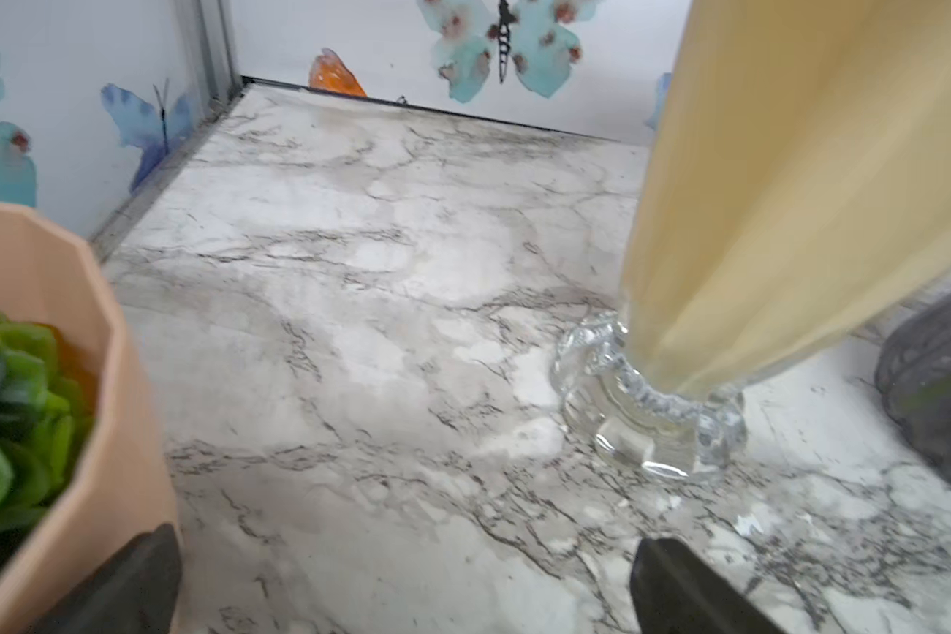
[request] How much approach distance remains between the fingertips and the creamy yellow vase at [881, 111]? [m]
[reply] 0.045 m forward.
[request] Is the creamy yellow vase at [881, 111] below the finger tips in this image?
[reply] No.
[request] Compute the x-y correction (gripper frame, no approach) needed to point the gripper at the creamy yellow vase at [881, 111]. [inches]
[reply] Move 3.9 in right and 2.8 in up.
